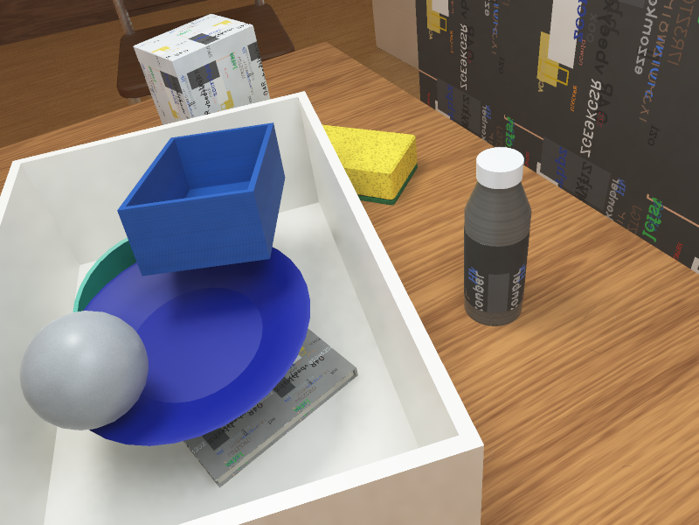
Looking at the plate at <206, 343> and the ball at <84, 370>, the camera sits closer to the ball.
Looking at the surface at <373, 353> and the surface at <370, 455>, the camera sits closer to the surface at <370, 455>.
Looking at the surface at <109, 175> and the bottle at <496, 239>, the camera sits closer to the bottle at <496, 239>.
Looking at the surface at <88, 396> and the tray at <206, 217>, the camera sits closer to the surface at <88, 396>.
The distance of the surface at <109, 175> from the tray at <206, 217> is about 212 mm.
